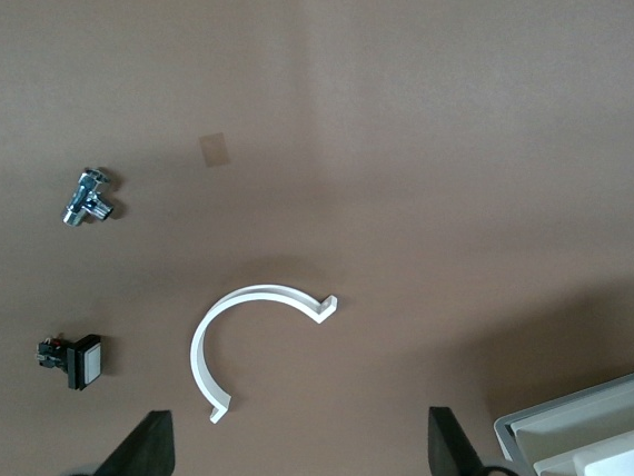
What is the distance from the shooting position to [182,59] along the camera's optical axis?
393mm

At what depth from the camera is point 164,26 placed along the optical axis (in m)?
0.39

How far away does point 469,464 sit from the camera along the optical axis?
0.363 feet

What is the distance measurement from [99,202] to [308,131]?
0.688ft

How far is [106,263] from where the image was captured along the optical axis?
445 mm

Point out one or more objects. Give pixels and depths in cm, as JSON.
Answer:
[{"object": "curved white clip", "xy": [198, 338], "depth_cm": 44.9}, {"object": "small valve fitting", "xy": [87, 198], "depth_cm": 41.2}]

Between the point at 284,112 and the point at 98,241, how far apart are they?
0.23 meters

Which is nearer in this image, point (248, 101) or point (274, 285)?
point (248, 101)

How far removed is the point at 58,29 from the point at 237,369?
14.46 inches

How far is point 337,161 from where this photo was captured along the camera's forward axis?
1.364ft

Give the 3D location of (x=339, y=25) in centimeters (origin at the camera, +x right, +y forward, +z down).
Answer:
(2.0, 38.4, -18.7)

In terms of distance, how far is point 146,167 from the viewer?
0.42 m

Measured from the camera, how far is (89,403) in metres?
0.49

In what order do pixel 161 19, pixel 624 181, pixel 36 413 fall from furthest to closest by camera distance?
pixel 36 413 → pixel 624 181 → pixel 161 19

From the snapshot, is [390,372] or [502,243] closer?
[502,243]

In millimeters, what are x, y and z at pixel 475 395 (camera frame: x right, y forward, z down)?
(184, 486, 183)

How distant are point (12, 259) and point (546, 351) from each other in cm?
57.9

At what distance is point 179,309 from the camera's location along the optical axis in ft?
1.50
